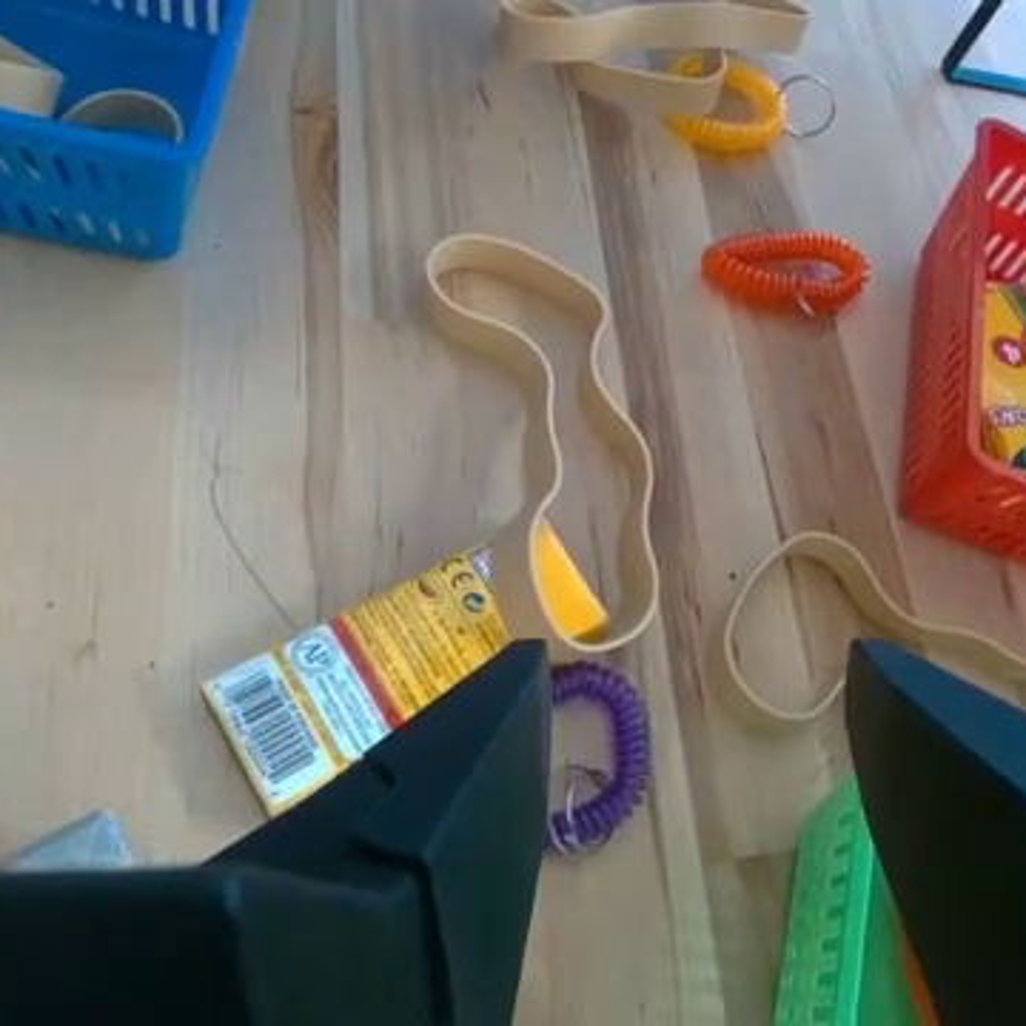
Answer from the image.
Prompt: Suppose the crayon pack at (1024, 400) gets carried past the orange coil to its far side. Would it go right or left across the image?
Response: left

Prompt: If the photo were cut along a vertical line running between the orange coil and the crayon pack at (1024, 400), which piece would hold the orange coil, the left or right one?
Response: left

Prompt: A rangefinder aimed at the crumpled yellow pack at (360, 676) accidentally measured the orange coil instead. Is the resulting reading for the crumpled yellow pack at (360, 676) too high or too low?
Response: too high

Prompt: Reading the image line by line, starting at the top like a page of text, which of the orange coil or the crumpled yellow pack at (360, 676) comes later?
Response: the crumpled yellow pack

